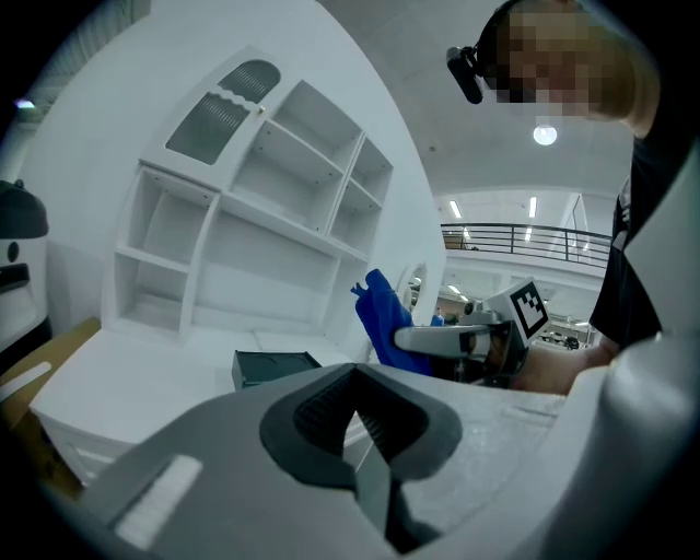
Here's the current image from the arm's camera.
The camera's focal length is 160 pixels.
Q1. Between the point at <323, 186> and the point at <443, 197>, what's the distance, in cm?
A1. Looks like 495.3 cm.

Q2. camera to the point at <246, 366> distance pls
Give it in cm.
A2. Around 35.8 cm.

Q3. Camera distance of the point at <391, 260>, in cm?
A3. The depth is 139.4 cm.

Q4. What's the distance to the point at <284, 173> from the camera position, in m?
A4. It's about 0.718 m away.

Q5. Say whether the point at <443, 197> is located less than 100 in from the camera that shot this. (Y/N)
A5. N

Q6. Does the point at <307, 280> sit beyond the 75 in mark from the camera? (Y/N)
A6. N

